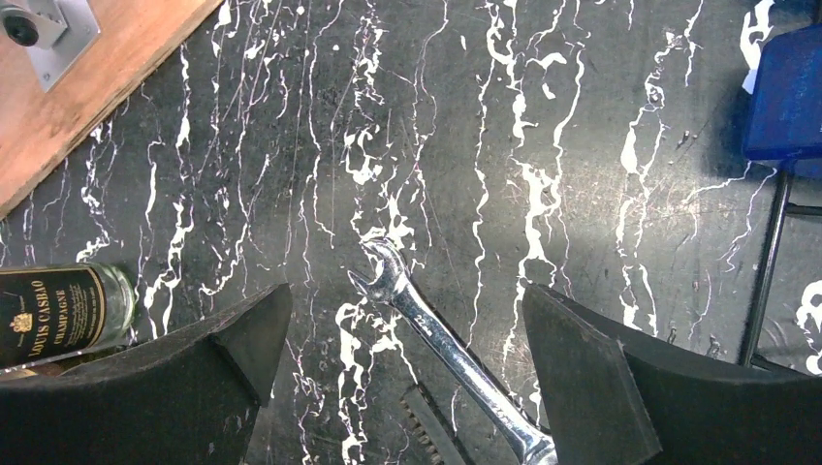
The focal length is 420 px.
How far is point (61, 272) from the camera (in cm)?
36.1
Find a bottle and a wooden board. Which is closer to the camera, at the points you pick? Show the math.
Bottle: at (67, 302), depth ≈ 35.1 cm
Wooden board: at (49, 120), depth ≈ 43.3 cm
Comparison: 35.1 < 43.3
Closer: bottle
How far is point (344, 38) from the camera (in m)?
0.324
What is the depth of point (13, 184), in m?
0.459
